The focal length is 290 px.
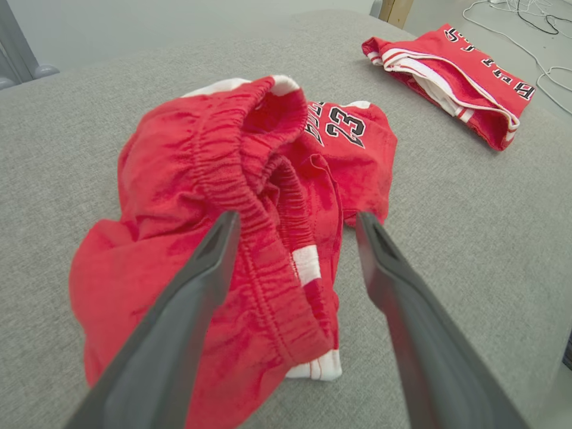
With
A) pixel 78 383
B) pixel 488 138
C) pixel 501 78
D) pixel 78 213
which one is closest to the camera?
pixel 78 383

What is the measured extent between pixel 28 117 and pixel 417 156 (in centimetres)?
32.7

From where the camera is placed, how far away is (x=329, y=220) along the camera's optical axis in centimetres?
16.8

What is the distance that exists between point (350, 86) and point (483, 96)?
14.5cm

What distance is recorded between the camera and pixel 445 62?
1.040 ft

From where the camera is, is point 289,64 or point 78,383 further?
point 289,64

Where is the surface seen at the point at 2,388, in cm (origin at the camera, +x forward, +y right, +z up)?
(12.4, -12.6, -7.7)

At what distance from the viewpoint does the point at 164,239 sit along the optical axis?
0.11 m

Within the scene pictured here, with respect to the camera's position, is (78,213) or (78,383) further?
(78,213)

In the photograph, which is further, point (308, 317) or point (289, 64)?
point (289, 64)

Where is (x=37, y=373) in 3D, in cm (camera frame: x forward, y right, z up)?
(13.0, -11.3, -7.2)

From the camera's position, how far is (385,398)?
0.15m

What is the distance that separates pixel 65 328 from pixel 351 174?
184 millimetres

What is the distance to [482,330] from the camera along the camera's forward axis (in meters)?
0.18

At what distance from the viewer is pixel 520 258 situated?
22.3 centimetres

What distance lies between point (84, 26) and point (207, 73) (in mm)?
378

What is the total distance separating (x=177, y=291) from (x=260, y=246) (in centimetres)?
4.2

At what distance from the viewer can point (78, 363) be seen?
5.30 inches

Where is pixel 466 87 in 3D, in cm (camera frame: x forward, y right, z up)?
(31.1, 20.0, 14.0)

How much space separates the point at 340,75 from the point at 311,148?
178 millimetres

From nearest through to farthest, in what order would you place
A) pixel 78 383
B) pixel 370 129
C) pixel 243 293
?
1. pixel 243 293
2. pixel 78 383
3. pixel 370 129

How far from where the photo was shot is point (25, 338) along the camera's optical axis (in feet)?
0.45

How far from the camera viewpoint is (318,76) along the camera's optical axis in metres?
0.31
